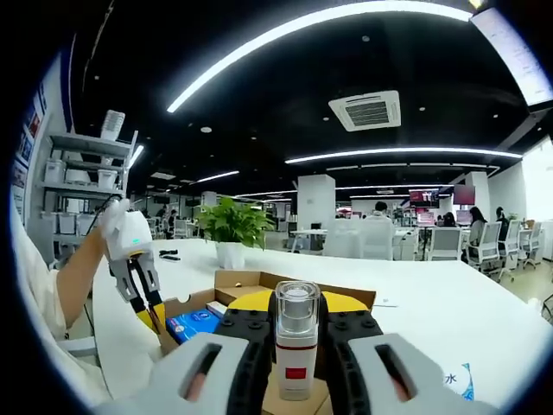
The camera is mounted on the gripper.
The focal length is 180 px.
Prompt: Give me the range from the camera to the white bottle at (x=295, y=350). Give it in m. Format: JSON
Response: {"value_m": 0.090}

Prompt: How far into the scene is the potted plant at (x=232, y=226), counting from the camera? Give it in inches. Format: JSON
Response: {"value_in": 30.5}

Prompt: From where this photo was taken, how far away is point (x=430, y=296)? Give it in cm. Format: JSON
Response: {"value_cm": 39.7}

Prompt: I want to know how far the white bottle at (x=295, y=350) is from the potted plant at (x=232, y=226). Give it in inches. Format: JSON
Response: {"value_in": 28.9}

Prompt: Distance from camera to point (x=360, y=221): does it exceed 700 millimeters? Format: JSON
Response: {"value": true}

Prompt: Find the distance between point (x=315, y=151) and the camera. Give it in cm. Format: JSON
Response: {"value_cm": 384.5}

